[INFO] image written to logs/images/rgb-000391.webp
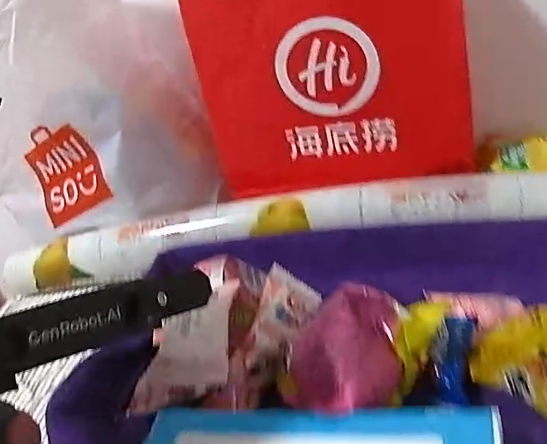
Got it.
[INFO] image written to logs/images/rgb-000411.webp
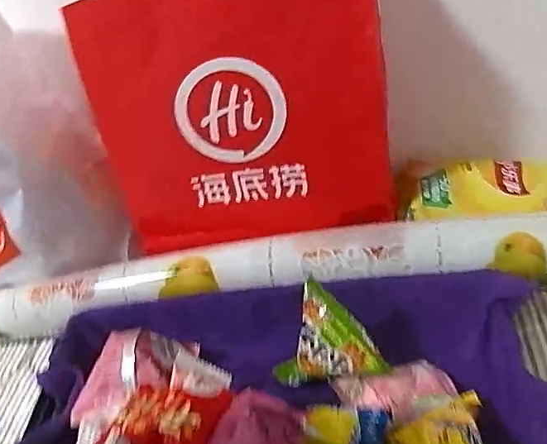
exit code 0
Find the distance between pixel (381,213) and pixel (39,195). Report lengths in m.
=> 0.292
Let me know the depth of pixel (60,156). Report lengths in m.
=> 0.431
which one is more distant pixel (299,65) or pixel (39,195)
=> pixel (39,195)
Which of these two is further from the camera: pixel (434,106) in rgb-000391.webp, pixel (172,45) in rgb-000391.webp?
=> pixel (172,45) in rgb-000391.webp
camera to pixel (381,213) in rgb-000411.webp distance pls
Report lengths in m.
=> 0.409
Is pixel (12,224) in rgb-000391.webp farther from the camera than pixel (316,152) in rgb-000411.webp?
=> yes
